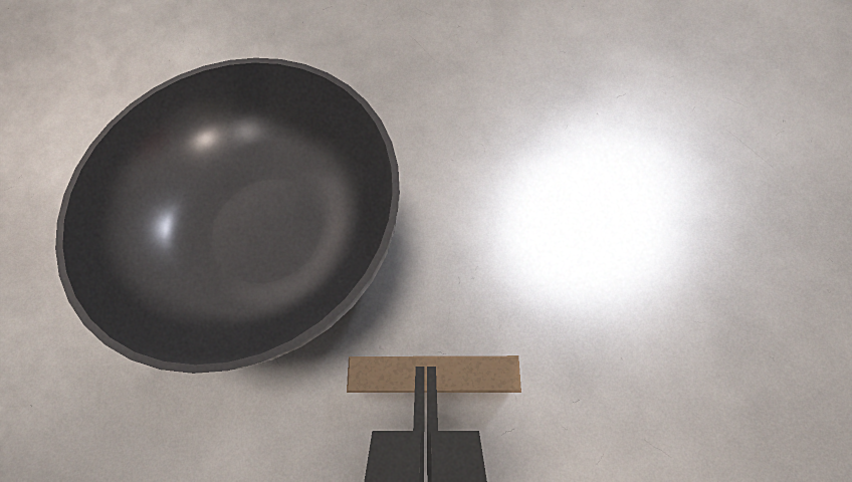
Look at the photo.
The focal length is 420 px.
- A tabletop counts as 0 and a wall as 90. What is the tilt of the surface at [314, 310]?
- 43 degrees
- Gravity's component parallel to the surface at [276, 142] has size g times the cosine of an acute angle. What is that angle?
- 57 degrees
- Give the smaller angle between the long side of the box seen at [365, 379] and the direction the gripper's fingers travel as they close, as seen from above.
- 0 degrees
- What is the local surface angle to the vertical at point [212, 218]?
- 86 degrees
